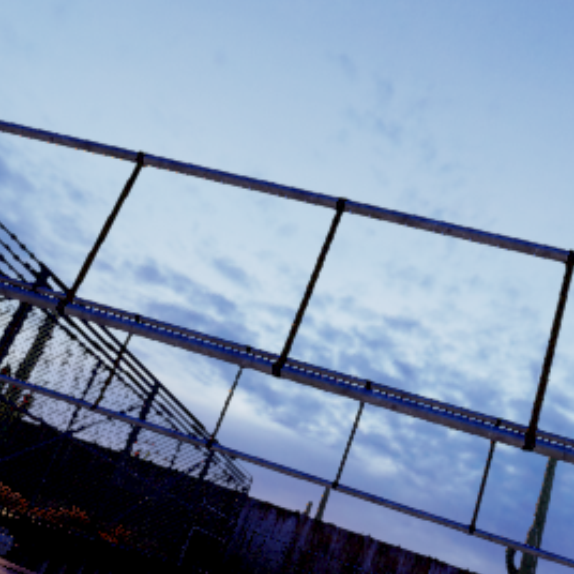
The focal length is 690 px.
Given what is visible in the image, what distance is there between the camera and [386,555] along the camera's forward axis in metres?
18.9

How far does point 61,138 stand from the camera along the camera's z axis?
7.01 ft

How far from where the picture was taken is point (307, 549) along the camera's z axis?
63.5 ft

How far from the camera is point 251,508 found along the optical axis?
20149 millimetres

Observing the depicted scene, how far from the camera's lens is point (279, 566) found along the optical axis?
63.2ft

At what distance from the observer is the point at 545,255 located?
5.63 ft

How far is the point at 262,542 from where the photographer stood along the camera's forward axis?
19.7 meters

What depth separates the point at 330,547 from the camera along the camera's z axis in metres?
19.3
